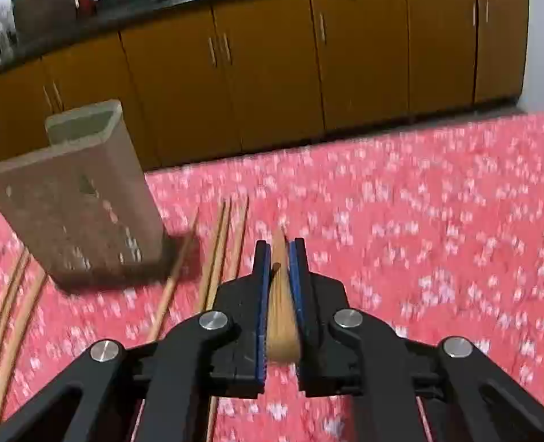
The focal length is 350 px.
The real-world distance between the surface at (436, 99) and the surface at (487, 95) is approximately 0.33 m.
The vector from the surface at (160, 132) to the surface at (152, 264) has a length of 1.26 m.
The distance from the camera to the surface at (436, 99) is 1.46 m.
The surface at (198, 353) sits 0.07 m from the camera.
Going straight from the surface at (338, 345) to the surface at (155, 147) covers 1.52 m.
